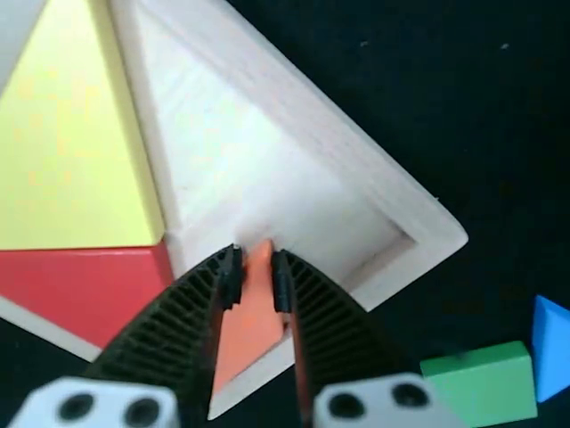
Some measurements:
**What depth does the camera see the point at [405, 271] at?
[A] 12.5cm [B] 24.0cm**
[A]

**What depth does the camera see the point at [101, 77] at?
[A] 19.2cm [B] 9.5cm [C] 77.7cm [D] 38.6cm**
[B]

**What depth does the camera see the point at [493, 286] at?
[A] 13.2cm [B] 6.1cm**
[A]

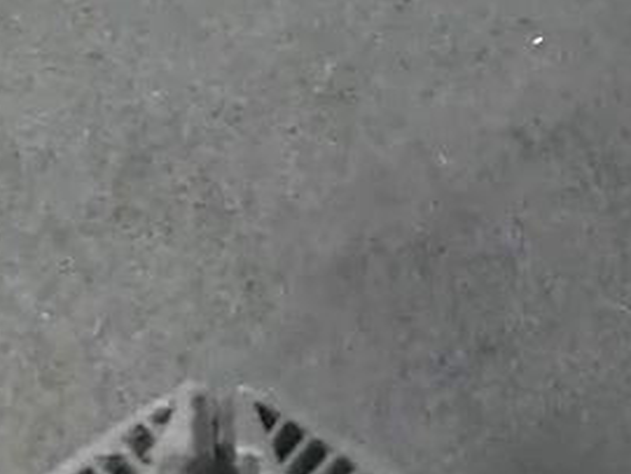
**What depth does the camera see the point at [220, 367] at?
[A] 9.7cm [B] 17.1cm [C] 5.5cm [D] 3.1cm**
[B]

**What depth does the camera see the point at [265, 379] at?
[A] 27.3cm [B] 17.0cm [C] 43.8cm [D] 70.3cm**
[B]

**What depth does the camera see the point at [106, 241] at?
[A] 17.8cm [B] 9.0cm**
[A]

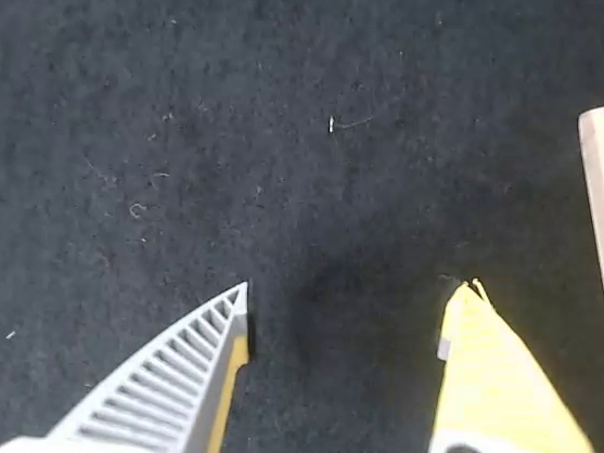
**What depth does the camera see the point at [38, 181] at?
[A] 14.8cm [B] 10.2cm**
[A]

**What depth does the camera see the point at [221, 199] at?
[A] 3.5cm [B] 29.2cm [C] 14.3cm [D] 7.1cm**
[C]

**What depth does the camera see the point at [292, 137] at?
[A] 29.0cm [B] 14.2cm [C] 9.9cm [D] 20.3cm**
[B]

